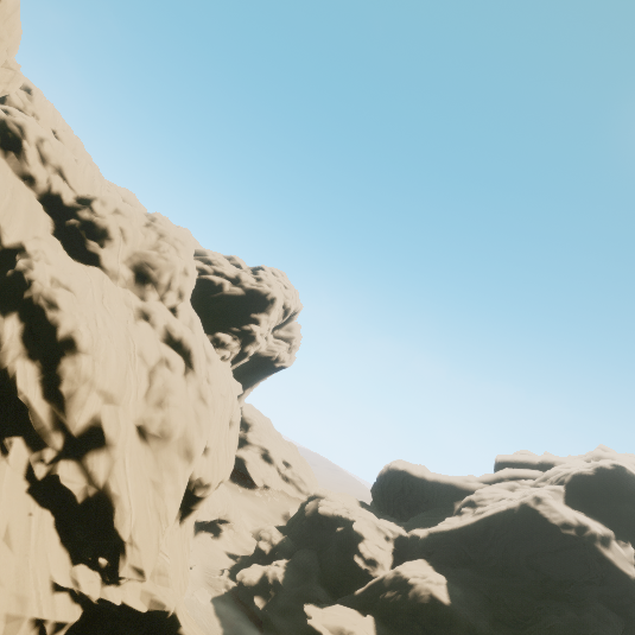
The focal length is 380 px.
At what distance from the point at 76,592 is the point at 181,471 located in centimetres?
827

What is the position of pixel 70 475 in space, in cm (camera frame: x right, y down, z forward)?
(-1346, 858, 1947)

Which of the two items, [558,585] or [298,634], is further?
[558,585]

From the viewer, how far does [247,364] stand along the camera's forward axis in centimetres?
5841

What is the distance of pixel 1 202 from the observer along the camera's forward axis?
2499 cm

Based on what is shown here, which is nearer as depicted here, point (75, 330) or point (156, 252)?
point (75, 330)

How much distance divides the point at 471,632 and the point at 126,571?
45.3 m

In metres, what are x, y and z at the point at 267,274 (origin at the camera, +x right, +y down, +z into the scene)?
(-7.86, -6.41, 57.45)

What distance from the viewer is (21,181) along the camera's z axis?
96.6ft

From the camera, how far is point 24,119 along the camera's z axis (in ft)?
99.5

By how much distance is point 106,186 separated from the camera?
1633 inches

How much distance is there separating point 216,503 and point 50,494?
59623 millimetres

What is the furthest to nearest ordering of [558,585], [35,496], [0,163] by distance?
[558,585], [0,163], [35,496]

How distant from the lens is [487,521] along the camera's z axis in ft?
190

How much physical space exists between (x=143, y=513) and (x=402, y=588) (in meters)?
42.3

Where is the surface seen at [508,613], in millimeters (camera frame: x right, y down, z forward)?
(23767, 37255, 48410)

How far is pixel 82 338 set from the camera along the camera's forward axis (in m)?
22.5

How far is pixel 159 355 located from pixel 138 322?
345 centimetres

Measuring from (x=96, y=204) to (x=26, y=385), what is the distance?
1947 cm

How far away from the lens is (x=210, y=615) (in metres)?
49.7

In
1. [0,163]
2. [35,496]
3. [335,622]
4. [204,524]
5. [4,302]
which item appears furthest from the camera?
[204,524]

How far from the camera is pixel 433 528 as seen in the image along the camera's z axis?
60071mm
